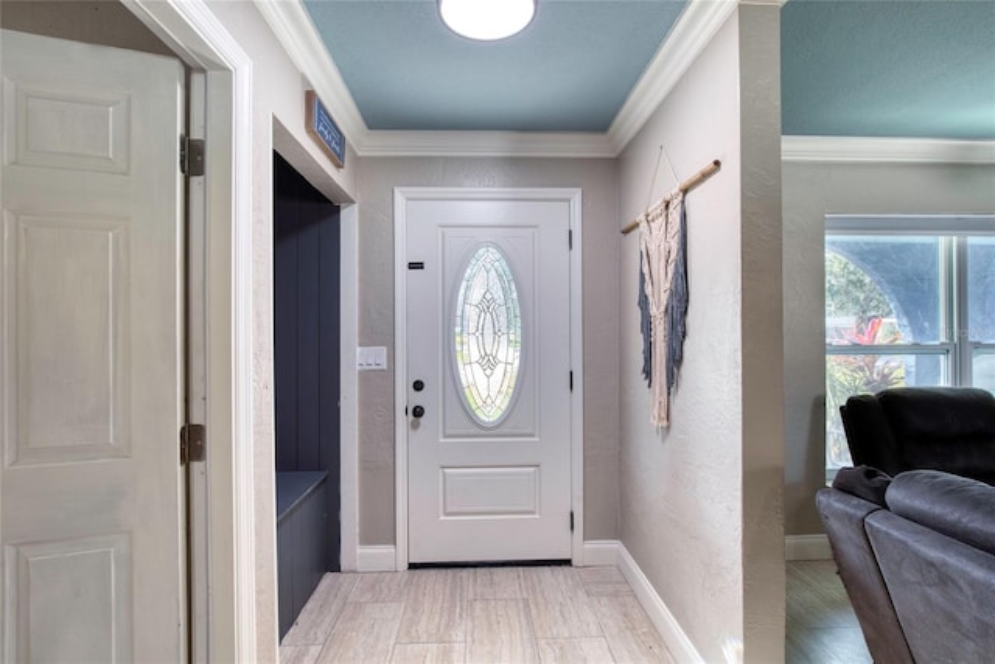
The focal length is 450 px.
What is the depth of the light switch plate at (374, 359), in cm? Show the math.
Opposite edges: (356, 358), (387, 358)
Actual size ~ 17.6 cm
Size in pixels = 387 - 356 = 31 px
Depth = focal length * actual size / size in pixels = 450 * 17.6 / 31 = 255.5 cm
